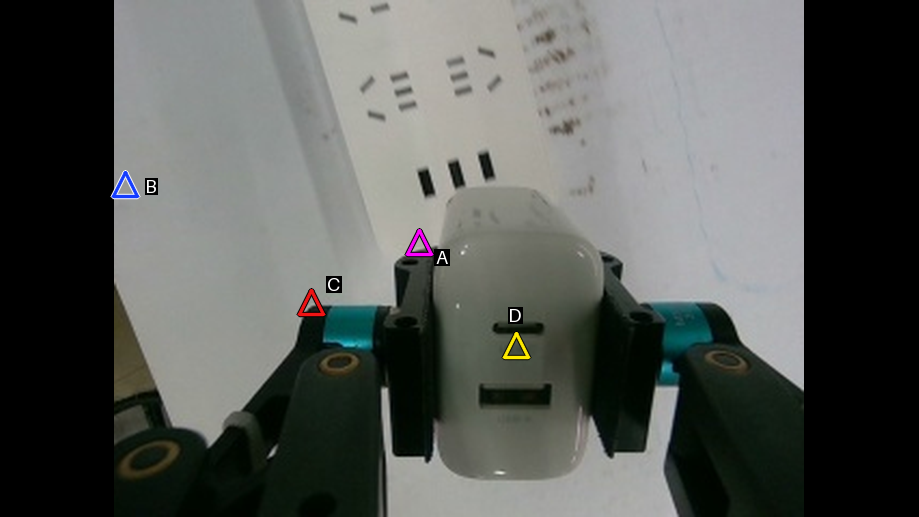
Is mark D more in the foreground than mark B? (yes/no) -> yes
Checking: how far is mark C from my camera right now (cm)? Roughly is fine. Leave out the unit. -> 24
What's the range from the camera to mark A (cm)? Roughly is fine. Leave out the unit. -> 21
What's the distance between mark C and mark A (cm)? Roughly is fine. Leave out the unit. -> 7
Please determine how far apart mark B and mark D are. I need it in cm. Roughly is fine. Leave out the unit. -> 23
